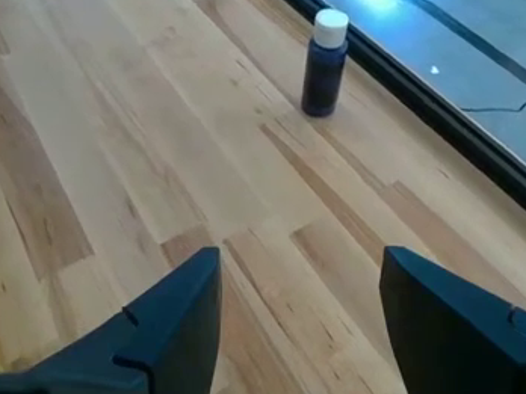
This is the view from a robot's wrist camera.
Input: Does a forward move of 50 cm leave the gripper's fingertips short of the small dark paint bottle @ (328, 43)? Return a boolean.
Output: false
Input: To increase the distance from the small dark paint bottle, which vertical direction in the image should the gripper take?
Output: down
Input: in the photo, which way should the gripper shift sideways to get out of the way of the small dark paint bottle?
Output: left
